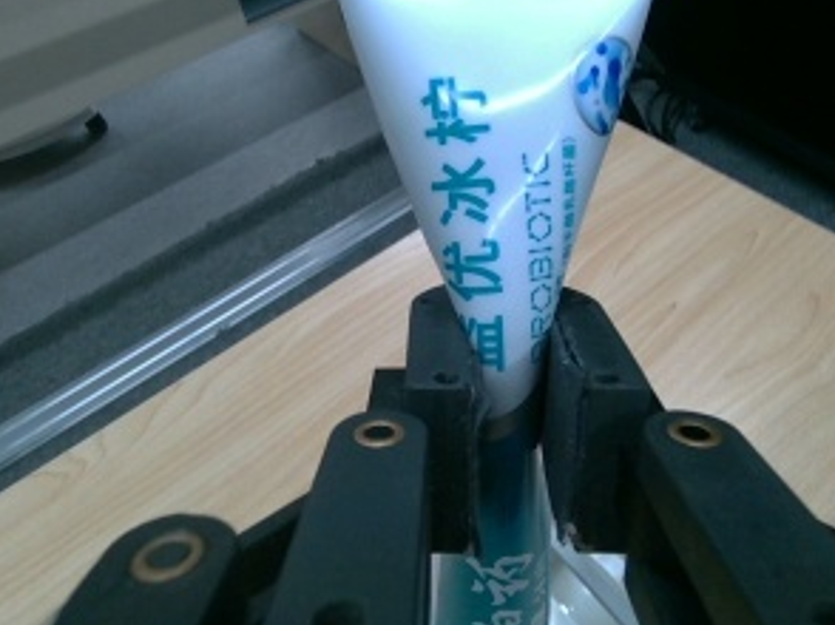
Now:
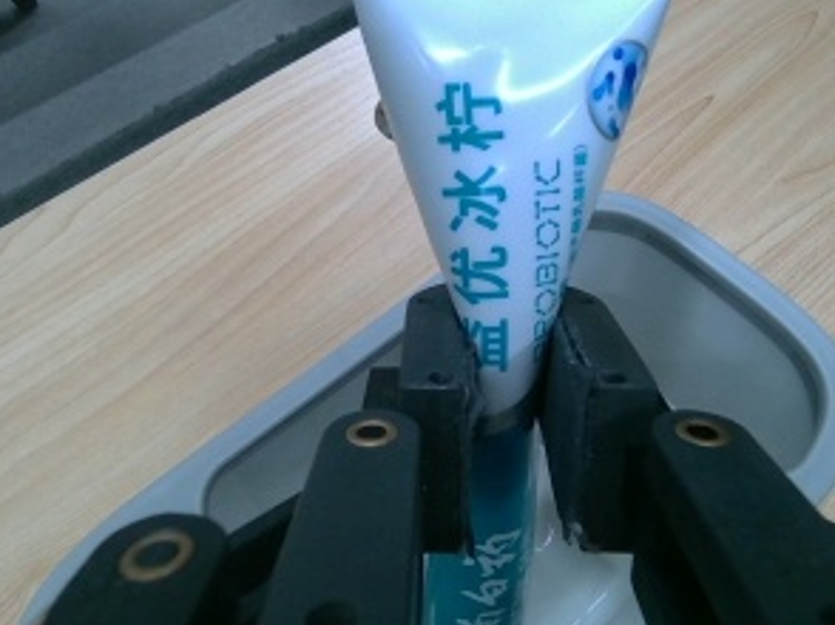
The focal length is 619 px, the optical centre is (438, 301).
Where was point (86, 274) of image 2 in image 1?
[215, 438]
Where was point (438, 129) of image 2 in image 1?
moved
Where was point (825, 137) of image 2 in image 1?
[758, 340]
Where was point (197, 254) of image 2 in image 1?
[296, 424]
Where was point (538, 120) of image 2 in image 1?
moved
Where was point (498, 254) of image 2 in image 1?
moved
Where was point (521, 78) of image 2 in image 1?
moved
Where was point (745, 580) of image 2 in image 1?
on the gripper
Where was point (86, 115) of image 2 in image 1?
[147, 229]
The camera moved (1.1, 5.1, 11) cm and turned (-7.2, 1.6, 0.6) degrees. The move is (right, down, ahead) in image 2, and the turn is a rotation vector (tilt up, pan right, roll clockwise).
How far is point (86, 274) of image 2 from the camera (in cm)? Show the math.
Same point in image 1: (215, 438)
Lens distortion: small
Without the rotation = (215, 438) rotated by (7.2, -1.6, -0.6) degrees = (201, 362)
Parallax in x = 201 − 86 = 115 px
Pixels from centre = 201 − 438 = -237 px
Depth = (focal length × move right − pixels from centre × move ahead) ÷ parallax = (619 × 1.1 − (-237) × 11) ÷ 115 = (680.9 − (-2607)) ÷ 115 = 3287.9 ÷ 115 = 28.6 cm
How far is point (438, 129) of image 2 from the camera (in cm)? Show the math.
Same point in image 1: it moved, so can't triangulate
Depth ≈ 7.3 cm
